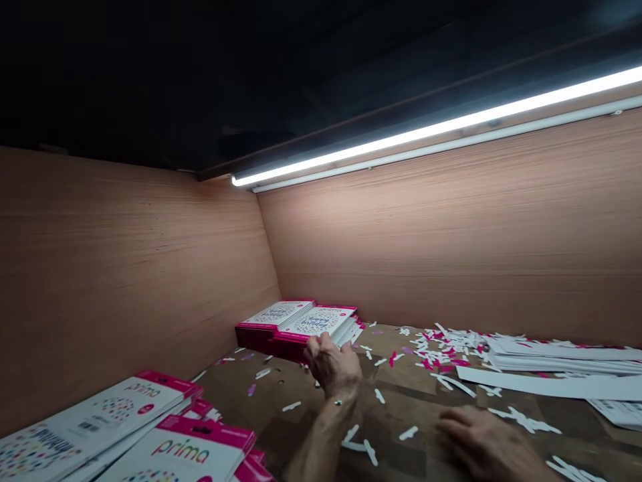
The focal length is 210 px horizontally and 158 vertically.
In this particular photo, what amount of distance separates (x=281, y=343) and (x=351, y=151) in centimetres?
57.3

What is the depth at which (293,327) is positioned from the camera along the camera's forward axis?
55.1 cm

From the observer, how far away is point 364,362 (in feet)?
1.52

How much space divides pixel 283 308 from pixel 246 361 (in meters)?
0.18

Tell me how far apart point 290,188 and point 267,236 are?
231 millimetres

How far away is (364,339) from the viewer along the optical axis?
1.787 feet

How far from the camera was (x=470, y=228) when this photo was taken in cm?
40.4

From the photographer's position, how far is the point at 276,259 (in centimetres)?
72.7

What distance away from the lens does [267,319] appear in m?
0.59

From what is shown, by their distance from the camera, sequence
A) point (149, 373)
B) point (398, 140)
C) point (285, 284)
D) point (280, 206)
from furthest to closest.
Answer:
point (285, 284)
point (280, 206)
point (149, 373)
point (398, 140)

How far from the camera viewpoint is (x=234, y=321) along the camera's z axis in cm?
60.8

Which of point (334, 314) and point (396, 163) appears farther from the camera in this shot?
point (334, 314)

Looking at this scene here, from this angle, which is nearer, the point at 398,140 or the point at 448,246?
the point at 398,140

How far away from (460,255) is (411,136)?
317mm

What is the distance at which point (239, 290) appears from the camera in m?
0.62

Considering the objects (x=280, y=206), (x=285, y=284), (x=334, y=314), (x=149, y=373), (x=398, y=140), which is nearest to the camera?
(x=398, y=140)

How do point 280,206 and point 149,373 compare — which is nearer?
point 149,373

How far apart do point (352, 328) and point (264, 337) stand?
236 millimetres

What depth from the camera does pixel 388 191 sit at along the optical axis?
19.18 inches

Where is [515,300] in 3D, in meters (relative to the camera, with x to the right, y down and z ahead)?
(0.394, 0.158, 0.402)

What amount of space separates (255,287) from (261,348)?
0.22 m

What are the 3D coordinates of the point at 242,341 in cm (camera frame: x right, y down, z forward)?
(-21.1, 36.2, 58.9)

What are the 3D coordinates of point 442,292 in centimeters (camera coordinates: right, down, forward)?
(28.4, 15.7, 47.4)
